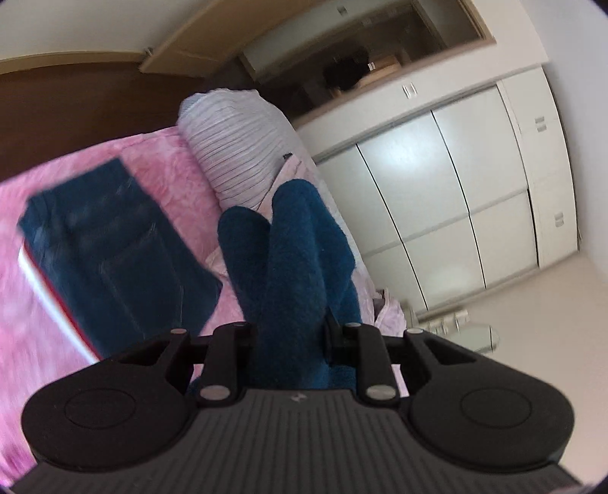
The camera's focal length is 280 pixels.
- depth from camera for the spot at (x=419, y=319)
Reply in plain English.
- The spot at (x=419, y=319) sits 8.3 ft from the camera.
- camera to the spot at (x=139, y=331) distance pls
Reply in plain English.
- The spot at (x=139, y=331) is at a depth of 0.9 ft.
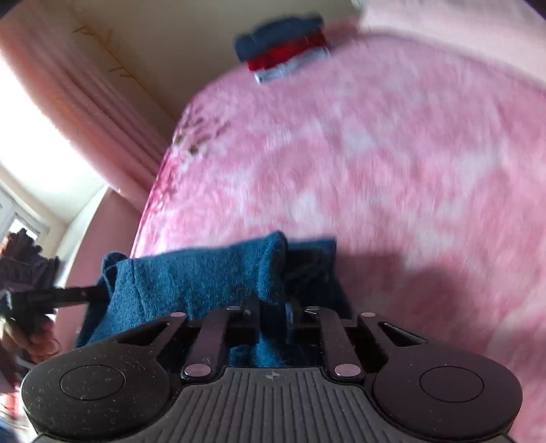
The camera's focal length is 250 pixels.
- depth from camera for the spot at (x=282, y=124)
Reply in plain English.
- The spot at (x=282, y=124) sits 1.3 ft from the camera.
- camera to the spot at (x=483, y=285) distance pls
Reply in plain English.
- The spot at (x=483, y=285) is at a depth of 0.4 ft.
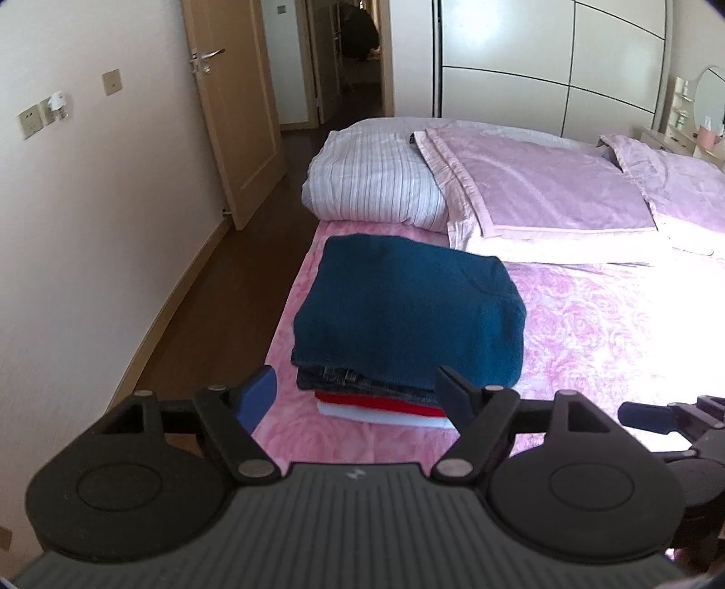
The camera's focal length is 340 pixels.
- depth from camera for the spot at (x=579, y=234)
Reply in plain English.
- The spot at (x=579, y=234) sits 2.2 ft from the camera.
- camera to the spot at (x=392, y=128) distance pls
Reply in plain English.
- The spot at (x=392, y=128) is at a depth of 3.4 ft.
